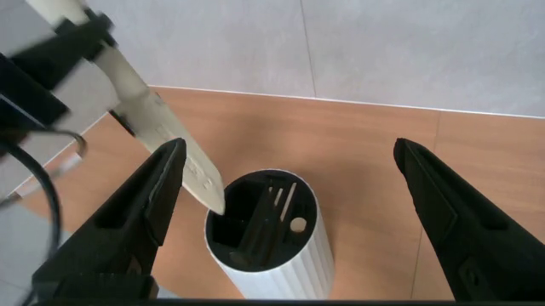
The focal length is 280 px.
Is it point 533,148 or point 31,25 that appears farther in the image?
point 31,25

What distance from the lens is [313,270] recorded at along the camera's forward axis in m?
0.343

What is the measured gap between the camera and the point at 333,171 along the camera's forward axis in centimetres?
62.8

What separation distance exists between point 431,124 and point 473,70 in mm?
137

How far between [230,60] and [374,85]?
0.435 m

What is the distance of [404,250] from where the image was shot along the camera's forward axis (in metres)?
0.469

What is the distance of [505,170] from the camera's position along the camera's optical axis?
1.726 ft

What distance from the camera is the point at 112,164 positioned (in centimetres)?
86.4

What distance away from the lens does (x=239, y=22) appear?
73.7 centimetres

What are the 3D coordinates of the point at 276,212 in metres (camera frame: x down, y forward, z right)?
(0.079, 0.352, 0.007)

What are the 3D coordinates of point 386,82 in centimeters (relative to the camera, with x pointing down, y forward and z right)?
(-16.7, 67.0, 28.1)

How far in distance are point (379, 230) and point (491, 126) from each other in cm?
36.0

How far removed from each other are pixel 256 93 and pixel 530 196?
28.40 inches

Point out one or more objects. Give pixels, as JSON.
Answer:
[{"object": "knife", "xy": [162, 127]}]

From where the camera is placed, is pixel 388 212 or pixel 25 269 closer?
pixel 388 212

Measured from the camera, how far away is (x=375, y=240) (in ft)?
1.615

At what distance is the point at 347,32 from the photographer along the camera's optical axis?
62.4cm
